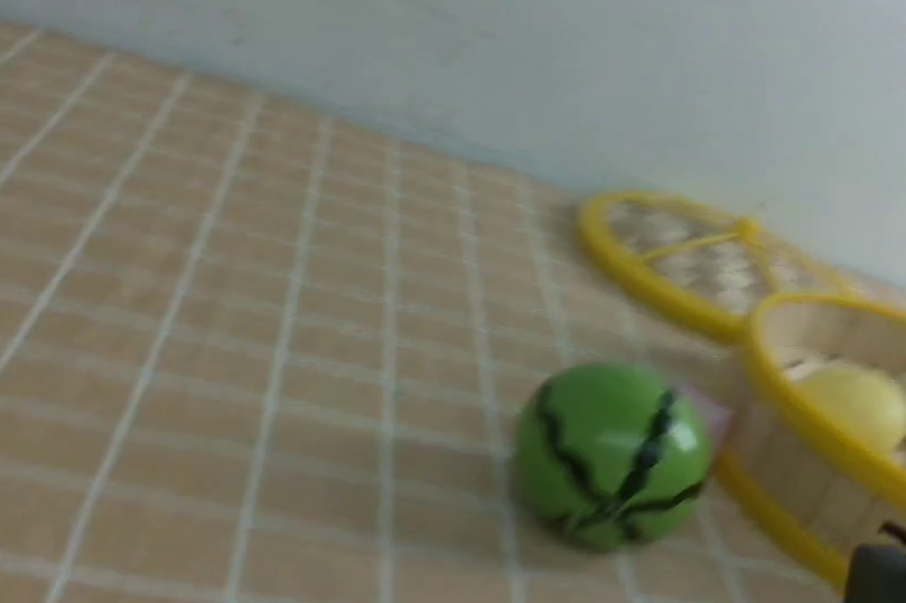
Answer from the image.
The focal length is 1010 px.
### Please tell me the depth of the green watermelon ball seen at (610, 454) as seen from the camera. Roughly is fine. Don't use digits.
Three hundred sixty-two millimetres

### What's the grasp width for the green watermelon ball seen at (610, 454)? Roughly is fine. Don't use digits.
Seventy-five millimetres

